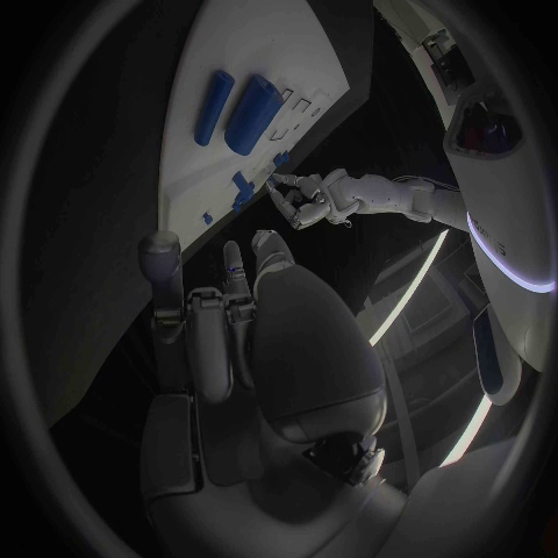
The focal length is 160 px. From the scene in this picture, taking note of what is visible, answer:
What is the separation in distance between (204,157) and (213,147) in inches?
0.52

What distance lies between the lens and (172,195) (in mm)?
125

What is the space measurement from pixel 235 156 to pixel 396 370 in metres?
3.177

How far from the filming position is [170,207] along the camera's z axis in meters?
0.129

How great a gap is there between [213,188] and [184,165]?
0.247 feet

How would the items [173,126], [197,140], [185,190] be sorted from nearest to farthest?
[173,126] → [197,140] → [185,190]

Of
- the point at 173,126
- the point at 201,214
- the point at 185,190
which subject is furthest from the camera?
the point at 201,214

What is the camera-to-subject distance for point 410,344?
6.610 feet

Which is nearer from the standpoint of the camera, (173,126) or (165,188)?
(173,126)

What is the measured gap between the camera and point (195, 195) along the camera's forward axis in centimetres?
16.3

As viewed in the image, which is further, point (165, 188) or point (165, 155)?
point (165, 188)

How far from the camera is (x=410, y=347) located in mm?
2004

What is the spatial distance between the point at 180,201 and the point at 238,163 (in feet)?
0.320

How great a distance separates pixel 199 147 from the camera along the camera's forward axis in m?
0.116

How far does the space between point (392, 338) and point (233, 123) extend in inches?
125.16

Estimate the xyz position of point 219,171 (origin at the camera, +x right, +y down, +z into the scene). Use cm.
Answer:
(-6.9, -10.5, 16.8)

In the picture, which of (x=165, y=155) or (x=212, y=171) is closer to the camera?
(x=165, y=155)

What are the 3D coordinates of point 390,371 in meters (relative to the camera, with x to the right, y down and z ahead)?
(2.011, 1.311, 2.102)

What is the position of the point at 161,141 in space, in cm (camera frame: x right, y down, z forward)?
(-8.4, -8.0, 7.9)

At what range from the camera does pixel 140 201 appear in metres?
0.102

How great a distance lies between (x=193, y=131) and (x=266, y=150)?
19.0 cm

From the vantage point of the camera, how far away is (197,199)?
17.2 cm

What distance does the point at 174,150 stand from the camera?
0.093 m
